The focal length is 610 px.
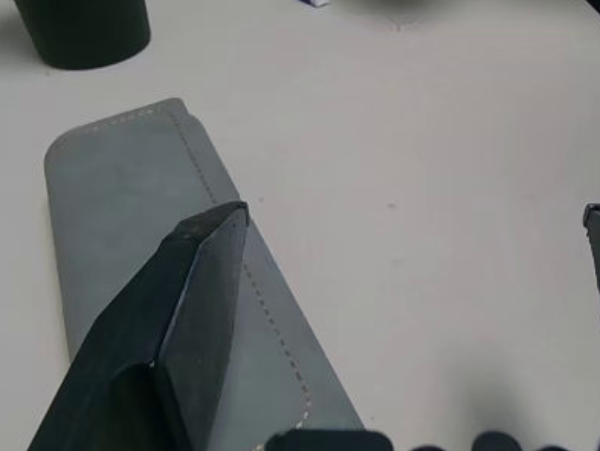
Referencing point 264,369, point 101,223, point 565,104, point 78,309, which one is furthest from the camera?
point 565,104

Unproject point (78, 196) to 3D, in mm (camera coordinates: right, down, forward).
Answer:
(-69, -10, 199)

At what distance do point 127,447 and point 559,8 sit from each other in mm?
354

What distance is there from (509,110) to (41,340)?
0.671ft

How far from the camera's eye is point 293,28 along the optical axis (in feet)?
1.14

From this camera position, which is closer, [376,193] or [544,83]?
[376,193]

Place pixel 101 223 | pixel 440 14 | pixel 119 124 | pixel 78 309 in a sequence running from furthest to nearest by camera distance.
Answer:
pixel 440 14
pixel 119 124
pixel 101 223
pixel 78 309

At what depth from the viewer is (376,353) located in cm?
17.6

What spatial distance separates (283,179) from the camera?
241mm

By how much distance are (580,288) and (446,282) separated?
0.140 feet

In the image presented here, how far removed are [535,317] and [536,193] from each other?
0.198 ft

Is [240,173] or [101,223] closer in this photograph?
[101,223]

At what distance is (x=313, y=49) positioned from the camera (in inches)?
12.78

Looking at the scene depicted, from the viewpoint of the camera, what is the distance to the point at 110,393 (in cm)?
7.8

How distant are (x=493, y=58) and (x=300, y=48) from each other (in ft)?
0.34

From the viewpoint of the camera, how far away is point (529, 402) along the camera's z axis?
0.16 metres

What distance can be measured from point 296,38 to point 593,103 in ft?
0.54

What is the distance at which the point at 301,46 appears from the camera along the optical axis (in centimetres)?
32.9

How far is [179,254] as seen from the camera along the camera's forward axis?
10.2 cm

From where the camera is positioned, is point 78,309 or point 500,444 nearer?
point 500,444

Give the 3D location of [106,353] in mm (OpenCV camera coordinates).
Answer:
(-25, 17, 83)

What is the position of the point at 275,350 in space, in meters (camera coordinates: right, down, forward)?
(-0.005, 0.030, 0.147)

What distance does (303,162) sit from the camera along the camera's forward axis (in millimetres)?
248
